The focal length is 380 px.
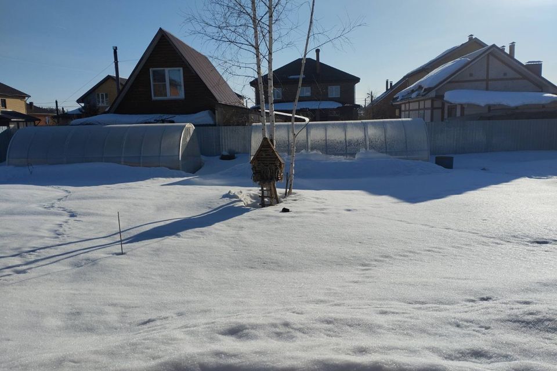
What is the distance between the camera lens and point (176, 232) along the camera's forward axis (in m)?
6.43

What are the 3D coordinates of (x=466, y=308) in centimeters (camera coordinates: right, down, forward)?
(156, 102, 314)

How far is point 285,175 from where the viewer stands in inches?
538

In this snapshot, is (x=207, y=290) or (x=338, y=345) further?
(x=207, y=290)

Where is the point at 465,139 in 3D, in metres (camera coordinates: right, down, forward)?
(10.08, -2.46, 20.48)

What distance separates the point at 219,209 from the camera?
805 centimetres

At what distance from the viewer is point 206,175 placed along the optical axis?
47.3 ft

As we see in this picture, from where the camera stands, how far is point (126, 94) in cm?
2275

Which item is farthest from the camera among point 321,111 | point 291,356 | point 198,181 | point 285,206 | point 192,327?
point 321,111

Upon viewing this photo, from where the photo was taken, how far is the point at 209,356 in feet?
8.00

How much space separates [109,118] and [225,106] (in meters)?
6.91

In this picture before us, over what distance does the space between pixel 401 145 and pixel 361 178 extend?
3960 millimetres

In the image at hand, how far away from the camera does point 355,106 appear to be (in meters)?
35.6

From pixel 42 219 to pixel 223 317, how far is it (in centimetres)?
526

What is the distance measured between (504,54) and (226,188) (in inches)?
852

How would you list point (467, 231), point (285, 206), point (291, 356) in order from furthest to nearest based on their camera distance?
point (285, 206)
point (467, 231)
point (291, 356)

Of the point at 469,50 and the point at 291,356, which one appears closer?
the point at 291,356

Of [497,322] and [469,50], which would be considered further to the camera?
[469,50]

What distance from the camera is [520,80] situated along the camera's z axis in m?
24.5

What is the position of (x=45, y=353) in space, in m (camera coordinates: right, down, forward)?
(-1.69, 1.22, 2.76)

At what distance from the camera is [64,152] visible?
53.0ft

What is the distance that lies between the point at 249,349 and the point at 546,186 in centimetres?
1238

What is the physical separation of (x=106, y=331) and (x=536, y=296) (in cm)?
369
